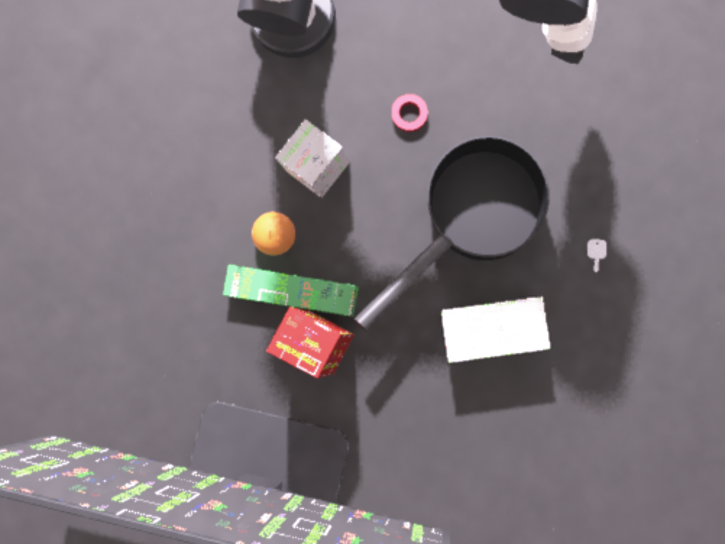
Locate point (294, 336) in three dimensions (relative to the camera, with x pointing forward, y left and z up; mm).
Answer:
(1247, 86, -82)

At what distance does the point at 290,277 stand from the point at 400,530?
1.312 ft

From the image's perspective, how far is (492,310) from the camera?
1345mm

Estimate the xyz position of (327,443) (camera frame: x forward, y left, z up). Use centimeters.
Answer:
(141.8, 5.0, -24.9)

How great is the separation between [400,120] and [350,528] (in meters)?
0.599

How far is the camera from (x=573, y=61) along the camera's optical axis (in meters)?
1.263

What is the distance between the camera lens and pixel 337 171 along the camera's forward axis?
142.6 centimetres

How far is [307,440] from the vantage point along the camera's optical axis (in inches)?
55.95

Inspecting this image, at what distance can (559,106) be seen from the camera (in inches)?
56.52

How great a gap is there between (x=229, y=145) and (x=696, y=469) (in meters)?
0.836

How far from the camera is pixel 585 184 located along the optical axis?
1.424m

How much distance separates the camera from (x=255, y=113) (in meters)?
1.472

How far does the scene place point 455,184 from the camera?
1436 mm

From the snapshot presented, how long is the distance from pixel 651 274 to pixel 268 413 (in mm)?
598

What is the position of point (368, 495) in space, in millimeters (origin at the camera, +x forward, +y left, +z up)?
(1418, -9, -325)

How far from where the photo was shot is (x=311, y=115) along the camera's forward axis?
4.806ft
